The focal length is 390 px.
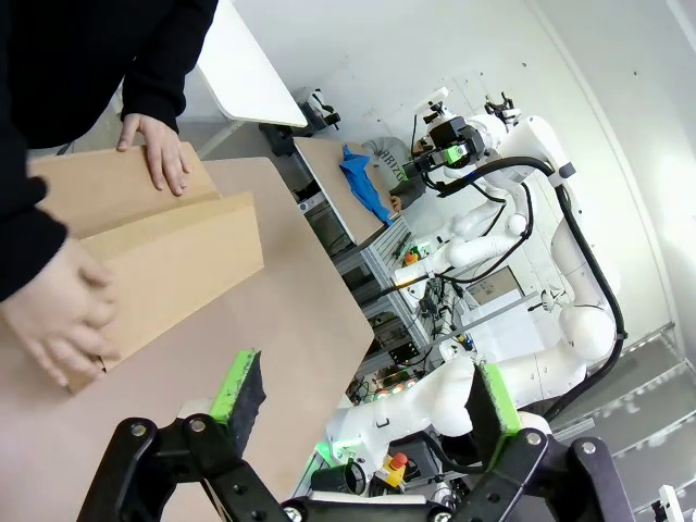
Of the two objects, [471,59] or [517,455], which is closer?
[517,455]

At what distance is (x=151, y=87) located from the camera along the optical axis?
529mm

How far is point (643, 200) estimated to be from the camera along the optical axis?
6.170 ft

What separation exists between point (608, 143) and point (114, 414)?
260.1 cm

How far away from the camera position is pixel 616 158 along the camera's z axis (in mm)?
1908

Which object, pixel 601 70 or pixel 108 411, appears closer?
pixel 108 411

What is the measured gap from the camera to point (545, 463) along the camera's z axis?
0.292 ft

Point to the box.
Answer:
(163, 250)

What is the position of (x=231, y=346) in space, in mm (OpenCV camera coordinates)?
(-193, 137, 677)

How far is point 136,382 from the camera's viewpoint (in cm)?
48.5

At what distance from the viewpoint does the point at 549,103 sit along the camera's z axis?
6.634ft

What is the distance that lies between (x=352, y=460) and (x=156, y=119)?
2.464ft

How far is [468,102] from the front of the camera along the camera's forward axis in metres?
2.27

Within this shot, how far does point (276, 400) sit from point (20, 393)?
0.45 meters

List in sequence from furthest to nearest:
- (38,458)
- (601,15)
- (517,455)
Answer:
1. (601,15)
2. (38,458)
3. (517,455)

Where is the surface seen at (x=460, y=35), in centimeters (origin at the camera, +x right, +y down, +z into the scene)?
(77.5, -149.4, 213.2)

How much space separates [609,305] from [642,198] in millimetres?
1946

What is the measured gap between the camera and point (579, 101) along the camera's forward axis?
1.93m
